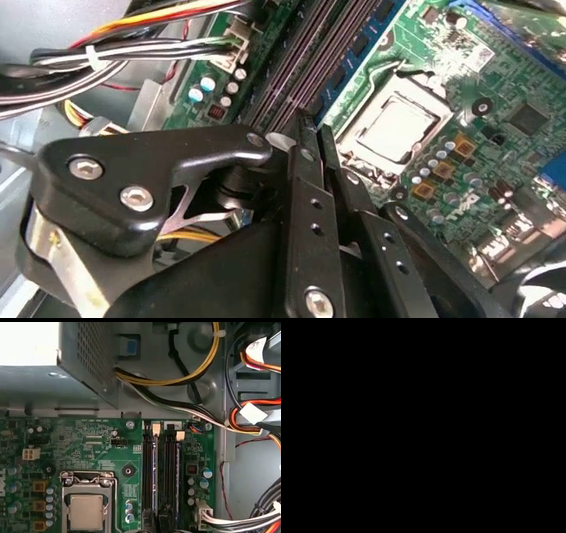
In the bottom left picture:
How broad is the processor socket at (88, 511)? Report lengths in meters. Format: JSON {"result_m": 0.032}
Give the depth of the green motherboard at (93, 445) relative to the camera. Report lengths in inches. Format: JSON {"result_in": 8.3}
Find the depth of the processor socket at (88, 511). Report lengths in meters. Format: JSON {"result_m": 0.205}
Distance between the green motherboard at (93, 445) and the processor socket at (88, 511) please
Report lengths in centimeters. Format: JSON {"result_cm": 6.0}
